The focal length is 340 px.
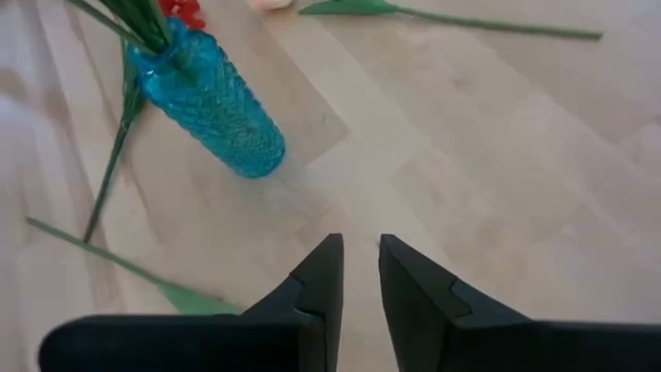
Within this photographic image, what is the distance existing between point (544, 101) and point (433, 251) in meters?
0.148

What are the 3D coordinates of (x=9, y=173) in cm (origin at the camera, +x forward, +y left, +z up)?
(36.0, 35.0, 1.7)

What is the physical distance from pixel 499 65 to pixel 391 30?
10.3 cm

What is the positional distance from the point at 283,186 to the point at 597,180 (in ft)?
0.759

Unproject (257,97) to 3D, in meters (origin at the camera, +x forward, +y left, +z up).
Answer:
(0.323, 0.072, 0.088)

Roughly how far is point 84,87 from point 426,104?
1.260 feet

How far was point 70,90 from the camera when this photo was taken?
1.275 feet

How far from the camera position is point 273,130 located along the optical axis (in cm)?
26.9

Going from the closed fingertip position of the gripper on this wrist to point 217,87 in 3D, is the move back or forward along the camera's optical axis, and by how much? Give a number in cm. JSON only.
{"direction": "forward", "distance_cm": 9.1}

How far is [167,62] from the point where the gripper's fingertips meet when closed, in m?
0.150

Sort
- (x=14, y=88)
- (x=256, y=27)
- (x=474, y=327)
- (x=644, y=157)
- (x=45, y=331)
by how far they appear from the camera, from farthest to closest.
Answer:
(x=14, y=88) → (x=256, y=27) → (x=45, y=331) → (x=644, y=157) → (x=474, y=327)

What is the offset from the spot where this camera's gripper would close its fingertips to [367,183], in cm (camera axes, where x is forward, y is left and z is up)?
(15.8, -1.7, 2.3)

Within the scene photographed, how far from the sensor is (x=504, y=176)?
0.806ft

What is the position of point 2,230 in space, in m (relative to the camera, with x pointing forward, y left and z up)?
(0.333, 0.330, -0.042)

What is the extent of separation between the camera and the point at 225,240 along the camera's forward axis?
0.904ft

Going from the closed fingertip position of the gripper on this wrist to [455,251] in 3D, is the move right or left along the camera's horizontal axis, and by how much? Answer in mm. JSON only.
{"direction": "right", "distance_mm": 76}

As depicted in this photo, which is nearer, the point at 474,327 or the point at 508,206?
the point at 474,327

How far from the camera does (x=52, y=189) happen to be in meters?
0.338

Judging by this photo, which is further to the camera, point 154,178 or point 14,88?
point 14,88

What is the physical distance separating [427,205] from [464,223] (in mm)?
29

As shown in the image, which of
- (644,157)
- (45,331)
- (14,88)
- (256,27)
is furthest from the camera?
(14,88)

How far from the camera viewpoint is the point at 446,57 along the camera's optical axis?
29.3cm

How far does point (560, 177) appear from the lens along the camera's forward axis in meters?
0.237

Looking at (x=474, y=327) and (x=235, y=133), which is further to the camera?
(x=235, y=133)

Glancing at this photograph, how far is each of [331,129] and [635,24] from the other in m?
0.258

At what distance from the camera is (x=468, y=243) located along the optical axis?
23.4cm

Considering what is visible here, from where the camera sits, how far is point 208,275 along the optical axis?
0.878ft
